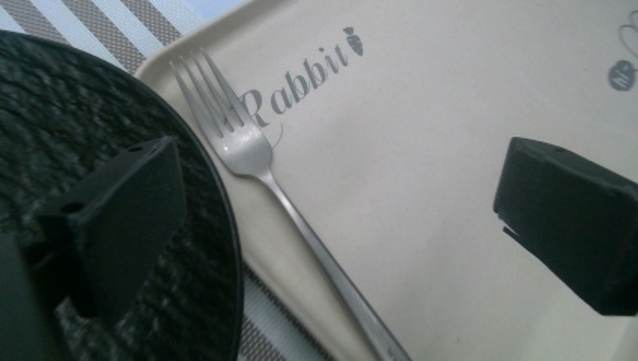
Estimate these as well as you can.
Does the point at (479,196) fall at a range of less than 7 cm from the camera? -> nope
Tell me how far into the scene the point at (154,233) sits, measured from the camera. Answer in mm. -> 75 mm
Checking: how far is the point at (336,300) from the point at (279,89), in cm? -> 10.8 cm
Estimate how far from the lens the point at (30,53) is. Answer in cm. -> 13.1 cm
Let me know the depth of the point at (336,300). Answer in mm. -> 146 mm
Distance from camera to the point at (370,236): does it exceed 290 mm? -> nope
